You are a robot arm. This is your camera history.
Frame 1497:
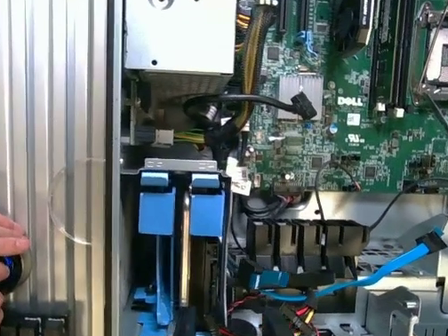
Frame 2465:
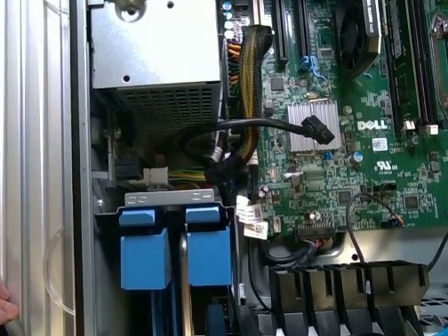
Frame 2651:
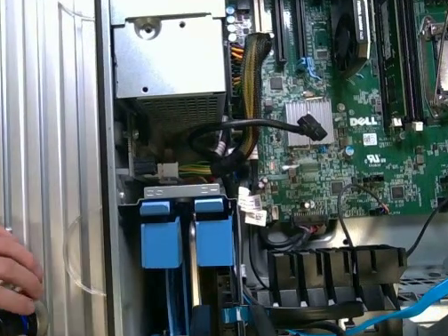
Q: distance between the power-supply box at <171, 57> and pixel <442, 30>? 30.3 cm
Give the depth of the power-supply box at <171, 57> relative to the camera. 20.4 cm
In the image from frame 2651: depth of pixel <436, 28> 36.5 cm
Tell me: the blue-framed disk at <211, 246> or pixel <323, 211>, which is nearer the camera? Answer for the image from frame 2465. the blue-framed disk at <211, 246>
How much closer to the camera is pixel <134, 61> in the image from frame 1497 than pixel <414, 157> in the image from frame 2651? 15.5 cm
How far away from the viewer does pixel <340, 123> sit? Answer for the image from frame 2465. 32.7 cm
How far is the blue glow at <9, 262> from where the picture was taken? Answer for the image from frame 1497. 33.0 cm
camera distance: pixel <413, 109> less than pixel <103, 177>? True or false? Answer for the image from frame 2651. false
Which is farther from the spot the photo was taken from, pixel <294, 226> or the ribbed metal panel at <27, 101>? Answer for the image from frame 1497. the ribbed metal panel at <27, 101>
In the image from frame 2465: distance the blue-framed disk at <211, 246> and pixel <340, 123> 20.8 cm
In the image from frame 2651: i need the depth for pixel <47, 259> 35.5 cm
